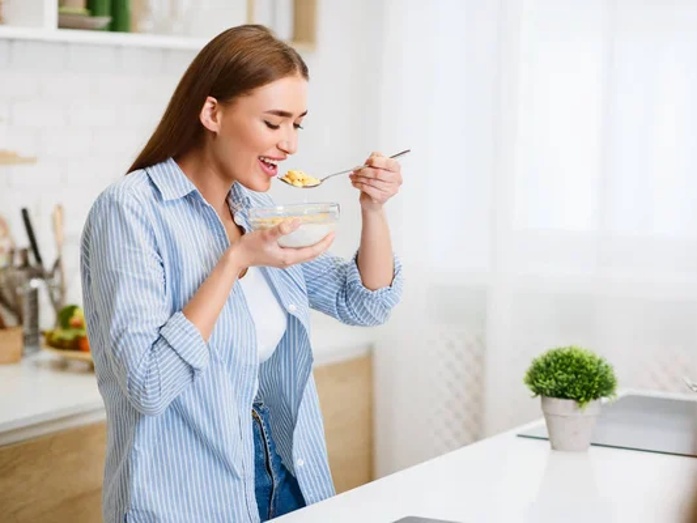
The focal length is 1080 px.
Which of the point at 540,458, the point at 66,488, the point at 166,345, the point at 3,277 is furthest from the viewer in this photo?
the point at 3,277

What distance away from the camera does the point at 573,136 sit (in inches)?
133

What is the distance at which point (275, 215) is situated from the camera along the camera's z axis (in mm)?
1770

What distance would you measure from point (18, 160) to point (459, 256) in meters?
1.46

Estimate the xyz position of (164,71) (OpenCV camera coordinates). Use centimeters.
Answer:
(-61, -63, 356)

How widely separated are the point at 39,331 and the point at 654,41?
202 centimetres

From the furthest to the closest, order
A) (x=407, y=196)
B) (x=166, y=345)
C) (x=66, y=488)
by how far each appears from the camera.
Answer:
(x=407, y=196) > (x=66, y=488) > (x=166, y=345)

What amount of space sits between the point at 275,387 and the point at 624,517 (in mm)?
665

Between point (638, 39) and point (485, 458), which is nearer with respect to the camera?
point (485, 458)

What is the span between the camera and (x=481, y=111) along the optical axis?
353cm

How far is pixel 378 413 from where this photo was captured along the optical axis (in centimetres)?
377

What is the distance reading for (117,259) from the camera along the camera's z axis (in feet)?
5.50

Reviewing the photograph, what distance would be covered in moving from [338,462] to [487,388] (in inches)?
21.4

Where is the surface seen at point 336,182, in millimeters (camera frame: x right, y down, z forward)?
(-42, -283, 3875)

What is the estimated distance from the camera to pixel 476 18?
3.52m

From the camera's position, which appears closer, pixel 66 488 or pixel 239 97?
pixel 239 97

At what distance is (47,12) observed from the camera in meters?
2.75

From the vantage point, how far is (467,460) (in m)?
2.07

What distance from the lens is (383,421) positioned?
376 centimetres

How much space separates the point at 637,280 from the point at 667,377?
31 centimetres

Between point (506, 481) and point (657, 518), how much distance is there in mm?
290

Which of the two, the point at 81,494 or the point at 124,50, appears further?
the point at 124,50

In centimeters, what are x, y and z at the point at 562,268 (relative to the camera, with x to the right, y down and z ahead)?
(68, 2, 344)
